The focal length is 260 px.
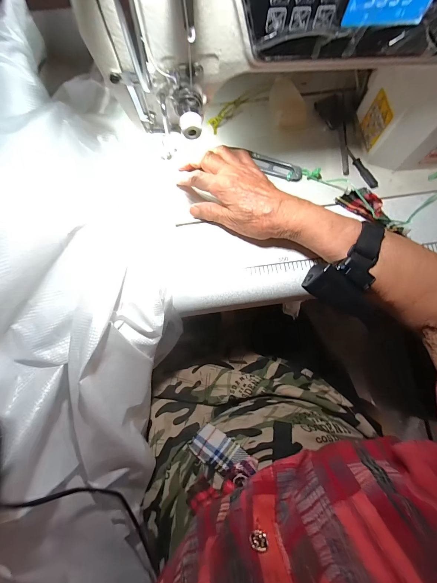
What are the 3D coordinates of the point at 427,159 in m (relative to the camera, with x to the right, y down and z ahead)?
(0.259, -0.163, 0.324)

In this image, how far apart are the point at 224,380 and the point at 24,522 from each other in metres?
0.302

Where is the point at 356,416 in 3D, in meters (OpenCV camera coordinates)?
(0.212, 0.192, 0.403)

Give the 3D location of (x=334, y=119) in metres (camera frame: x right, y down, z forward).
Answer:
(0.158, -0.234, 0.357)

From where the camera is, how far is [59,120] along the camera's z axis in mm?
266

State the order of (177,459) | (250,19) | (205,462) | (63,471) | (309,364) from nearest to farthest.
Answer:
1. (250,19)
2. (63,471)
3. (205,462)
4. (177,459)
5. (309,364)

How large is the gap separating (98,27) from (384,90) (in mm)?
298

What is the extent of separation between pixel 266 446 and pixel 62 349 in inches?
10.19

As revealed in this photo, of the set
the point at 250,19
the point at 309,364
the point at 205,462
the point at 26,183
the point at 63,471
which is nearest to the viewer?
the point at 250,19

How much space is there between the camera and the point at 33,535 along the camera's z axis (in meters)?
0.316

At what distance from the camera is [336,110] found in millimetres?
356

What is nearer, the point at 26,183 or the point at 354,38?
the point at 354,38

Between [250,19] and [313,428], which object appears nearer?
[250,19]

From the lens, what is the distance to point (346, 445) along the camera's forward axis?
0.258 meters

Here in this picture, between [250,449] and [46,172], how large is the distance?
0.375 meters

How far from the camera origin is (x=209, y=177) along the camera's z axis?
0.299 m

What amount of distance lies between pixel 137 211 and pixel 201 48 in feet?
0.541

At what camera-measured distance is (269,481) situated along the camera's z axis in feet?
0.761

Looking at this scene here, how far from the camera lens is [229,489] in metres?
0.264

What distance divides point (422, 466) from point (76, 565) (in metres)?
0.432

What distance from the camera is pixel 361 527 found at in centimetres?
18.6

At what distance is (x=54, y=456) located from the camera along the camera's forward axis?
0.948 feet

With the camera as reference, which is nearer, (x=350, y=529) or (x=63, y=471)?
(x=350, y=529)
